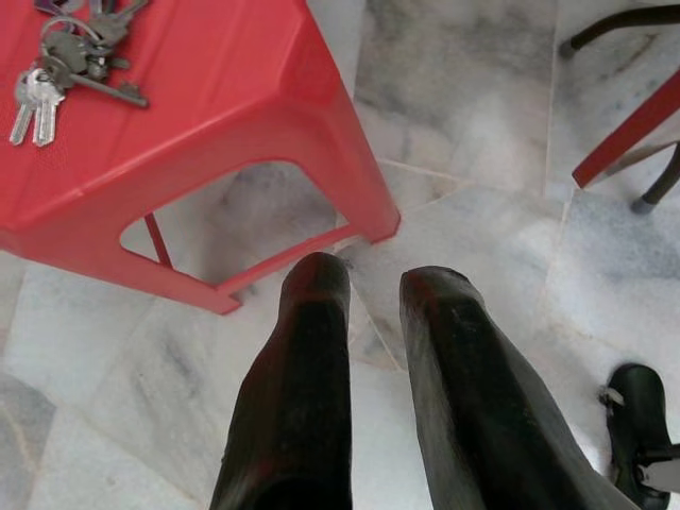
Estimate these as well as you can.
Does the gap between the lens and the surface at (292, 227) exceed 67 in? Answer yes or no.

No

How far is the surface at (216, 312) from the surface at (323, 223)?

About 8.4 in

If I drew a straight line from the surface at (9, 332) to the surface at (612, 458), how long would it be?

About 38.3 in

Looking at this photo, what's the depth of the surface at (323, 223)?

About 27.0 in

is the surface at (612, 458) behind the surface at (88, 390) depth-wise
Answer yes or no.

No

Please give distance of the surface at (495, 111) from the surface at (292, 227).

About 14.4 in

